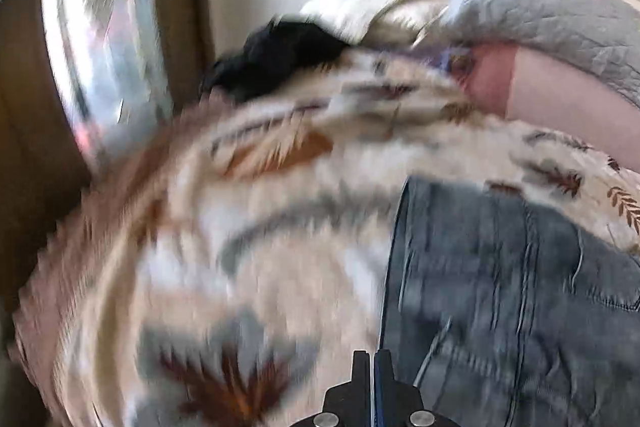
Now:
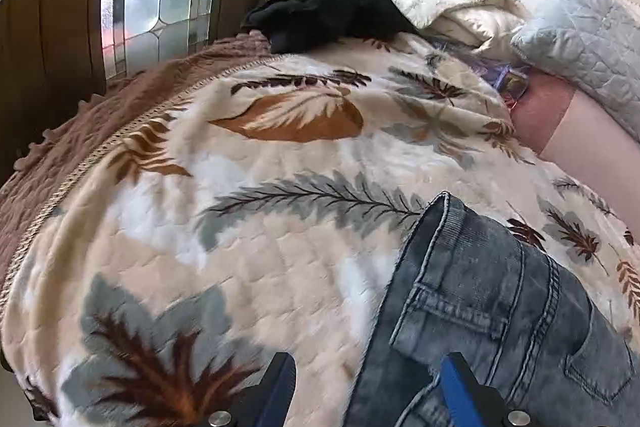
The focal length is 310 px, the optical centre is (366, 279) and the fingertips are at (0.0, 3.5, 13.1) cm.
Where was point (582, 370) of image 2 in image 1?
[590, 287]
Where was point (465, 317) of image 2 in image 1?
[456, 268]
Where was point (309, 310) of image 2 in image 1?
[326, 301]
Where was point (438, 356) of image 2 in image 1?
[443, 306]
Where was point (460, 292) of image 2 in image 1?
[445, 250]
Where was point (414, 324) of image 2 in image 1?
[415, 286]
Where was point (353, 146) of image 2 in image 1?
[329, 164]
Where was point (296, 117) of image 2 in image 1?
[273, 155]
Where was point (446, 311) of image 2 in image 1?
[438, 268]
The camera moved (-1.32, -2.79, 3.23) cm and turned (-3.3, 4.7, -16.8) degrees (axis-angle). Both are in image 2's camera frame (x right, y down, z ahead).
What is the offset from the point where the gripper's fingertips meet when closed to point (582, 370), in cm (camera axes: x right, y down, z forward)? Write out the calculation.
In image 1: (590, 287)
Lens distortion: too large to triangulate
Depth ≈ 18.7 cm
Right of the camera ≈ 16.4 cm
Down from the camera ≈ 6.9 cm
From the fingertips = (right, down, depth) - fingertips = (16.4, 6.9, 18.7) - (0.0, 3.5, 13.1) = (16.4, 3.4, 5.6) cm
Between the fingers? no
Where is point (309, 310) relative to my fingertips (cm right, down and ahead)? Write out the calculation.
In image 1: (326, 301)
Lens distortion: small
Corrected for the turn = (326, 301) rotated by (3.3, -4.7, 16.8) degrees = (298, 267)
Disparity in y = 267 - 310 = -43 px
Pixels from centre = 267 - 279 = -12 px
Depth = (focal length · move down - pixels from centre · move ahead) / disparity = (310 · (-2.79) - (-12) · 3.23) / (-43) = (-864.9 - (-38.76)) / (-43) = -826.14 / (-43) = 19.2 cm
Right of the camera = (x - centre x) · depth / focal length = (309 - 366) · 19.2 / 310 = -3.5 cm
Down from the camera = (y - centre y) · depth / focal length = (310 - 279) · 19.2 / 310 = 1.9 cm
From the fingertips = (right, down, depth) - fingertips = (-3.5, 1.9, 19.2) - (0.0, 3.5, 13.1) = (-3.5, -1.6, 6.1) cm
Between the fingers? no
